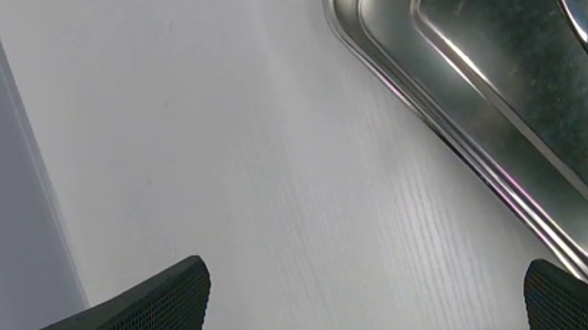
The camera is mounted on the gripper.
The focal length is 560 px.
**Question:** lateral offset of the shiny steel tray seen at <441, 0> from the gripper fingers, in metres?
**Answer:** Right by 0.04 m.

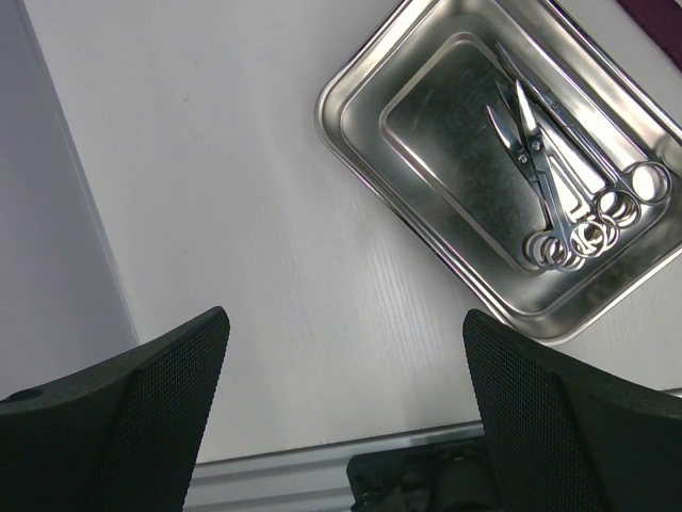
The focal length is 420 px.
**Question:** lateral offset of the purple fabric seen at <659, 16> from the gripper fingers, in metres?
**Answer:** Right by 0.20 m.

